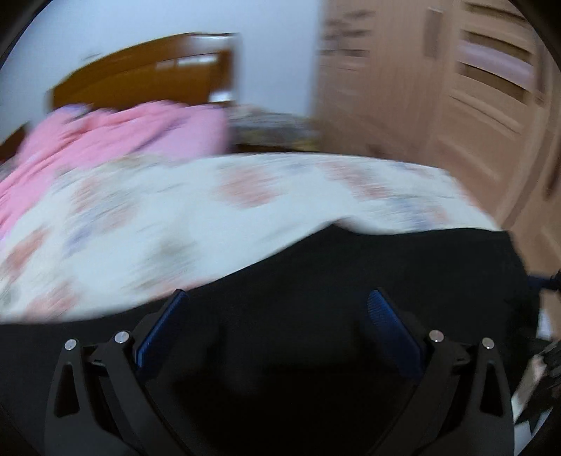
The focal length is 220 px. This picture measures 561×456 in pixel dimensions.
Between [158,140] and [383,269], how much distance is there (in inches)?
36.09

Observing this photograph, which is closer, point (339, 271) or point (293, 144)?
point (339, 271)

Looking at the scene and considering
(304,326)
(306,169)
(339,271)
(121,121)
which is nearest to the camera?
(304,326)

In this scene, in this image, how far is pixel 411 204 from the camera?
0.322m

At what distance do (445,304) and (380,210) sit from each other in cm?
16.9

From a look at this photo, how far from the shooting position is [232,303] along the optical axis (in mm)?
171

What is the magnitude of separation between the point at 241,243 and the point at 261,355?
122mm

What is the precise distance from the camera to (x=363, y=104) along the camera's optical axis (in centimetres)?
86.3

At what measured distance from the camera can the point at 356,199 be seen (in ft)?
1.016

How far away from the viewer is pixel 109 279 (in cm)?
17.7

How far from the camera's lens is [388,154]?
76.4 centimetres

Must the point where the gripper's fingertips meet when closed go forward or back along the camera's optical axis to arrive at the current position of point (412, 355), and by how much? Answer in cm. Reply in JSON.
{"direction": "back", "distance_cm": 7.2}

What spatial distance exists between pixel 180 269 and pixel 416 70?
0.872m

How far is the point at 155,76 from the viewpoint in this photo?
1021 mm

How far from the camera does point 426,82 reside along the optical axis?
1.511 feet

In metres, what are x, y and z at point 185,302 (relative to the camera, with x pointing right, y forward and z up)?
(-0.049, 0.104, -0.038)

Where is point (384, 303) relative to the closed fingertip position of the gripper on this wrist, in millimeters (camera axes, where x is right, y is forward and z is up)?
(50, -40, 1)

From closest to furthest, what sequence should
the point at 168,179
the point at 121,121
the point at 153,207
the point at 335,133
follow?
the point at 153,207, the point at 168,179, the point at 121,121, the point at 335,133

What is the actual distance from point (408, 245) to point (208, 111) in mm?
1242

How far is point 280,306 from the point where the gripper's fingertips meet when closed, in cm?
5.1

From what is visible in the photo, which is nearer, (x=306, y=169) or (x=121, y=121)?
(x=306, y=169)

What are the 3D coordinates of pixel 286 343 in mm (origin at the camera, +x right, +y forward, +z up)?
(6, 149, -84)

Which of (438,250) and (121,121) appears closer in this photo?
(438,250)

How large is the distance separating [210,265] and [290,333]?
0.103 meters

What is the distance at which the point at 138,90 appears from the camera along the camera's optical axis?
1.030 meters

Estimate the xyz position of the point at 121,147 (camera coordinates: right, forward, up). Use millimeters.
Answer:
(-579, 609, 311)

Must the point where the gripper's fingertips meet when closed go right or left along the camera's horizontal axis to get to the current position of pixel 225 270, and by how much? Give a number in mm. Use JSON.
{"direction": "left", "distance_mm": 50}
